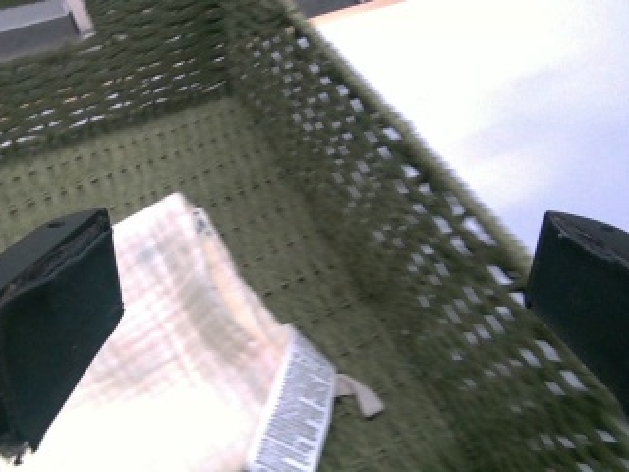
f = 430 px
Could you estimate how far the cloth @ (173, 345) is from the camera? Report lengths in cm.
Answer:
20.7 cm
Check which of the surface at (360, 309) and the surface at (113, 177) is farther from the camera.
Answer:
the surface at (113, 177)
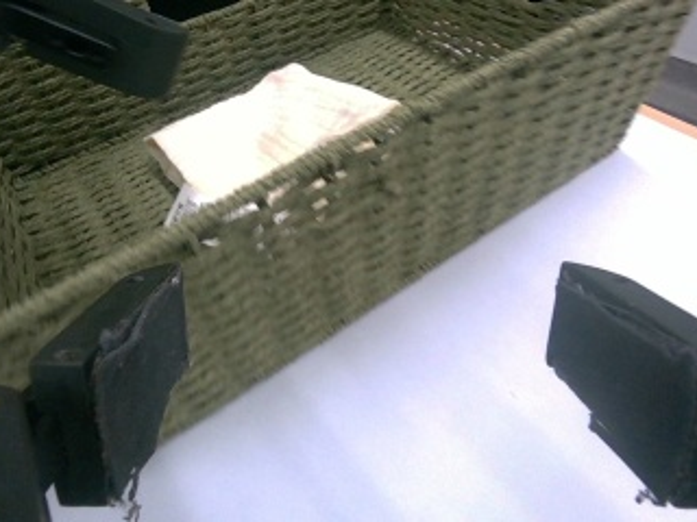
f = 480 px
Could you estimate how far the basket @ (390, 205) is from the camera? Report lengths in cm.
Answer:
20.9 cm
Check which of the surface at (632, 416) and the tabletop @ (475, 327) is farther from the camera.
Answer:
the tabletop @ (475, 327)
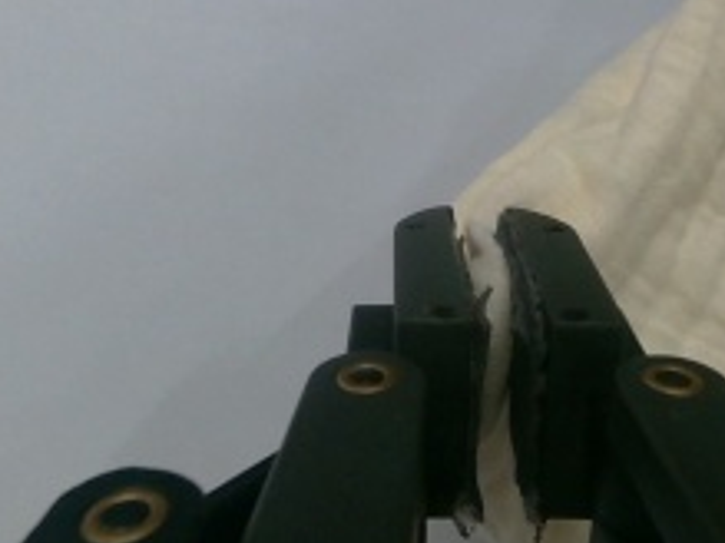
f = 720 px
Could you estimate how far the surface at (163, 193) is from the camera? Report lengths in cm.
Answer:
17.5 cm
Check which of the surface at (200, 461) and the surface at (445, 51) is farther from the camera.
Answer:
the surface at (445, 51)
